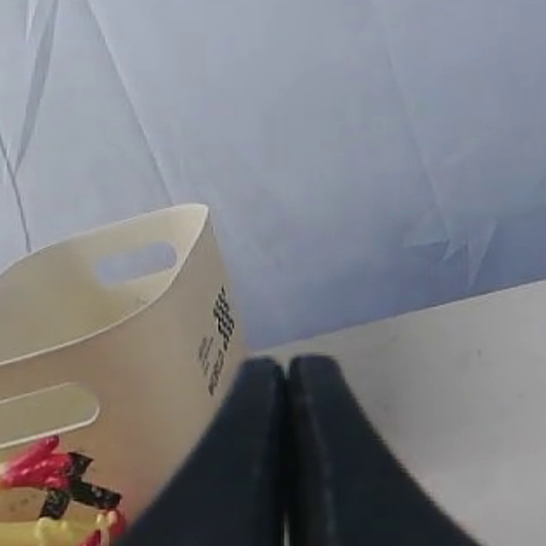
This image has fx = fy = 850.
Operator: Does the red feet at pixel (40, 468) stretch wider than 5 centimetres? Answer yes or no.
Robot: no
